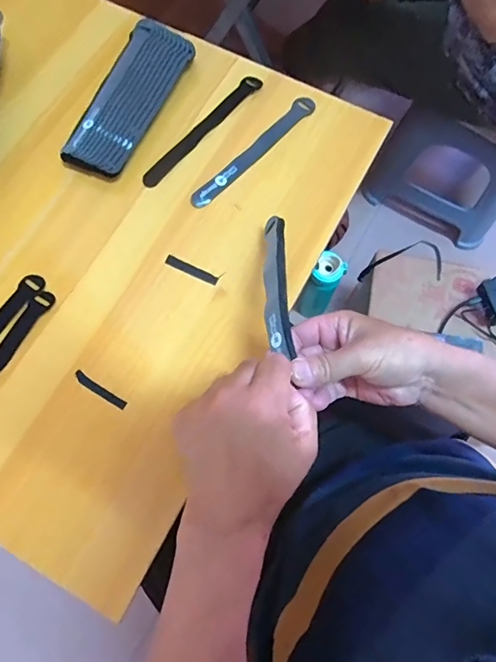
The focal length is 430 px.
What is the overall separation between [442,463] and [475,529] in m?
0.18

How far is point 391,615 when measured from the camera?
0.27 meters

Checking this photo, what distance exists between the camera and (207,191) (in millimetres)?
490

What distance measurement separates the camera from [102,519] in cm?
39.1

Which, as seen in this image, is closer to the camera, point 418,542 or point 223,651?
point 223,651

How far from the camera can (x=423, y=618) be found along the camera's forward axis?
25.3 cm

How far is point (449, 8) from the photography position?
65.9 cm

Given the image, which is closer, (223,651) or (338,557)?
(223,651)

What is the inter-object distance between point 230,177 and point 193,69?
6.46 inches

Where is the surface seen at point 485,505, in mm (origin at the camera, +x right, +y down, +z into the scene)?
(164, 121, 297)

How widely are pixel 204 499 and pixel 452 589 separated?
6.18 inches

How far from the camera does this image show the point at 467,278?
0.75 m

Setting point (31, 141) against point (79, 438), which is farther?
point (31, 141)

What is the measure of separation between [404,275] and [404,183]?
0.33 m

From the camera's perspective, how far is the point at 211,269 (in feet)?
1.52

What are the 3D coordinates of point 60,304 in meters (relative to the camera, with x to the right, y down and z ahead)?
(-0.195, -0.028, 0.449)

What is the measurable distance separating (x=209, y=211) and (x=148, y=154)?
101 millimetres

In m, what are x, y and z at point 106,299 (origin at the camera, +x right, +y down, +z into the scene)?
(-0.149, -0.033, 0.454)

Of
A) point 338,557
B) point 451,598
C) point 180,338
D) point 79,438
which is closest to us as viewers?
point 451,598

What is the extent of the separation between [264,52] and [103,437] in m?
0.79

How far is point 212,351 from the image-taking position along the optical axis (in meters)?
0.44

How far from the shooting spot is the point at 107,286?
1.499ft

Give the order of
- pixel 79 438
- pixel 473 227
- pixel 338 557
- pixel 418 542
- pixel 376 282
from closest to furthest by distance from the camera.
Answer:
pixel 418 542, pixel 338 557, pixel 79 438, pixel 376 282, pixel 473 227
